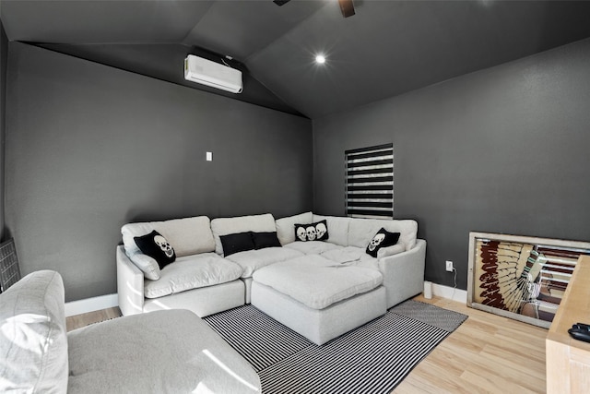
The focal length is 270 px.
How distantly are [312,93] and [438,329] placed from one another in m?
3.52

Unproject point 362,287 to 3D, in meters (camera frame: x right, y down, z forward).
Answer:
(0.63, 0.83, 2.50)

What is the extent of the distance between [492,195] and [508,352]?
5.01ft

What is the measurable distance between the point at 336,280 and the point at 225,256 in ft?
5.00

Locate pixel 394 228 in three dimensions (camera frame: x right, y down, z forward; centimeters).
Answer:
(127, 40, 346)

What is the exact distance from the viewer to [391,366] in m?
1.97

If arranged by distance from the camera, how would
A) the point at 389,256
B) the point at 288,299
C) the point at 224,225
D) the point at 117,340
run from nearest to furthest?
the point at 117,340 < the point at 288,299 < the point at 389,256 < the point at 224,225

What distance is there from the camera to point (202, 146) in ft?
12.2

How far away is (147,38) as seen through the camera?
3.16 metres

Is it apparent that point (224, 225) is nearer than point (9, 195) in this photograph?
No

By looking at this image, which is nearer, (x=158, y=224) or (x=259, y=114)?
(x=158, y=224)

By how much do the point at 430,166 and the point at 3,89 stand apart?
445 centimetres

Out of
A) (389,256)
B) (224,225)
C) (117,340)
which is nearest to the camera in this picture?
(117,340)

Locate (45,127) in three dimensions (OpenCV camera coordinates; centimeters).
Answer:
(-245, -68, 267)

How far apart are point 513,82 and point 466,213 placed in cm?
142

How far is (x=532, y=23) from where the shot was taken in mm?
2385

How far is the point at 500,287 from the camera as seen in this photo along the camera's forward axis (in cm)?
283

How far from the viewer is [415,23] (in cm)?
271

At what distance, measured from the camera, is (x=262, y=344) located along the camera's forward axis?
226 cm

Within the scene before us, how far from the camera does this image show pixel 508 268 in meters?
2.79

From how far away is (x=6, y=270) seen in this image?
226 centimetres

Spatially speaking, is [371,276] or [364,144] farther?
[364,144]

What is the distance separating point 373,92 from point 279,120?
1.57 meters
